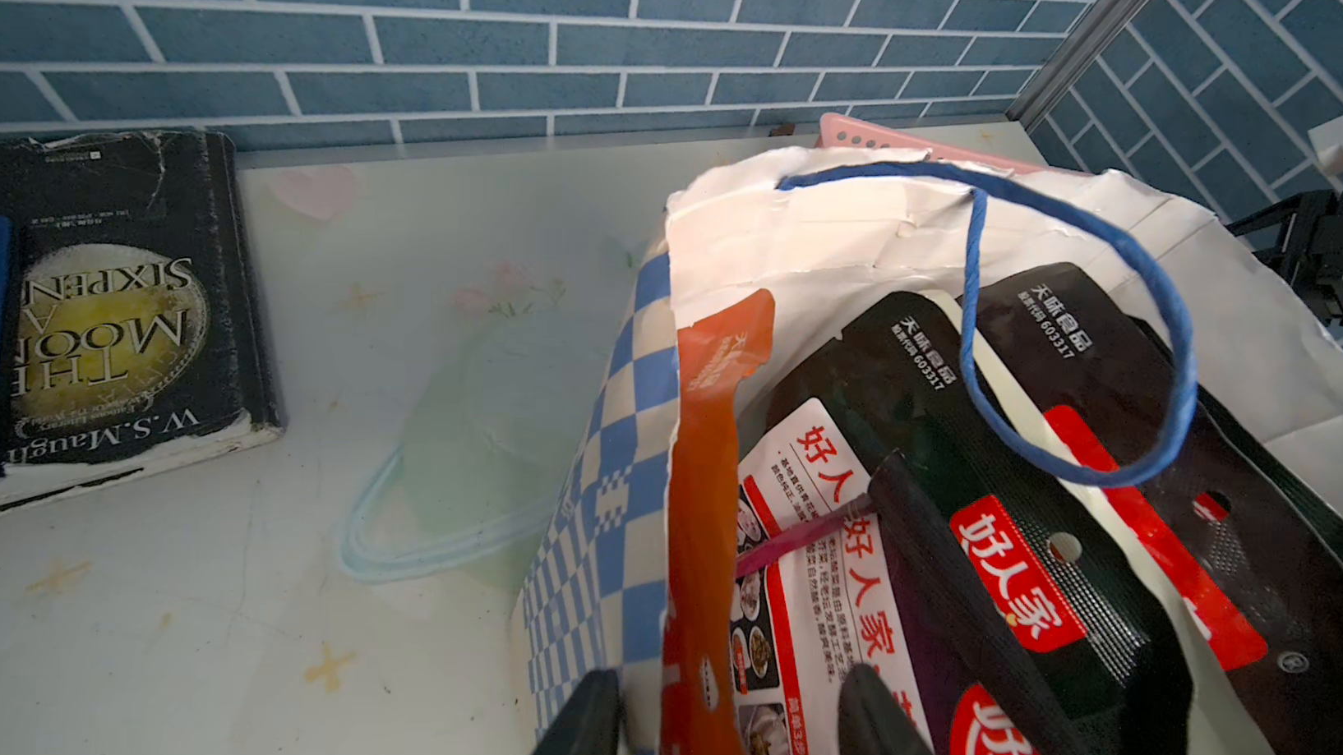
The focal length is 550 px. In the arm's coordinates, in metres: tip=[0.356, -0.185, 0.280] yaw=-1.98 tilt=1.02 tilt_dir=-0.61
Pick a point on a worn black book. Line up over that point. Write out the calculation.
Worn black book: pixel (135, 379)
Where the gripper would land: (587, 691)
Offset right in the image ≈ -0.262 m
Offset up in the image ≈ 0.140 m
Image right, in the arm's axes = (cos(yaw), sin(yaw)) = (cos(-1.98), sin(-1.98)) = (-0.398, -0.917)
Image up, in the arm's axes = (-sin(yaw), cos(yaw)) = (0.917, -0.398)
Move = offset right × image right + offset up × image up = -0.262 × (-0.398, -0.917) + 0.140 × (0.917, -0.398) = (0.233, 0.185) m
Target = tip + move = (0.356, -0.185) + (0.233, 0.185) = (0.589, 0.000) m
Distance to move = √(0.233² + 0.185²) = 0.298 m
Lined up before moving (within 0.02 m)? 0.298 ≥ 0.02, so no
